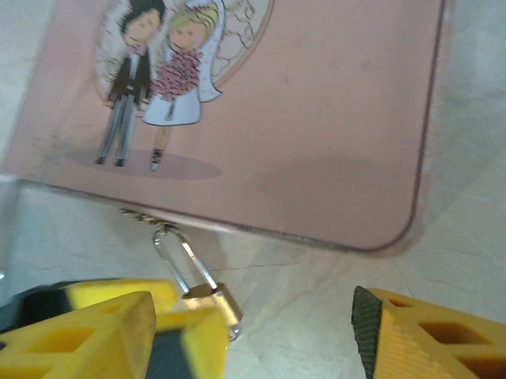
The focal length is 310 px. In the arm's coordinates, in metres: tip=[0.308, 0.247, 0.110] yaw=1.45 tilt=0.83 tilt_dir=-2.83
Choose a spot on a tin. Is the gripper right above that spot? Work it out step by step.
Tin: at (316, 118)
Where the gripper would land: (324, 293)
Offset right in the picture: about 0.019 m (measured parallel to the ground, though from here the point appears left of the landing spot)
Offset up in the picture: about 0.064 m
Picture right, in the arm's axes = (cos(yaw), sin(yaw)) = (cos(1.45), sin(1.45)) = (0.121, 0.993)
Picture up, in the arm's axes = (-sin(yaw), cos(yaw)) = (-0.993, 0.121)
Move = offset right * picture right + offset up * picture up = 0.019 * (0.121, 0.993) + 0.064 * (-0.993, 0.121) = (-0.061, 0.027) m
New position = tip + move = (0.308, 0.247) + (-0.061, 0.027) = (0.247, 0.274) m
Length of the move = sqrt((-0.061)^2 + 0.027^2) = 0.067 m
Lined up (within 0.02 m)? 0.067 >= 0.02, so no
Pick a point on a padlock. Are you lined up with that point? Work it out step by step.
Padlock: at (212, 298)
Where the gripper would land: (324, 293)
Offset right in the picture: about -0.064 m
Offset up in the picture: about -0.003 m
Picture right, in the arm's axes = (cos(yaw), sin(yaw)) = (cos(1.45), sin(1.45)) = (0.121, 0.993)
Picture up, in the arm's axes = (-sin(yaw), cos(yaw)) = (-0.993, 0.121)
Move = offset right * picture right + offset up * picture up = -0.064 * (0.121, 0.993) + (-0.003) * (-0.993, 0.121) = (-0.005, -0.064) m
New position = tip + move = (0.308, 0.247) + (-0.005, -0.064) = (0.303, 0.183) m
Length of the move = sqrt((-0.005)^2 + (-0.064)^2) = 0.064 m
Lined up (within 0.02 m)? 0.064 >= 0.02, so no
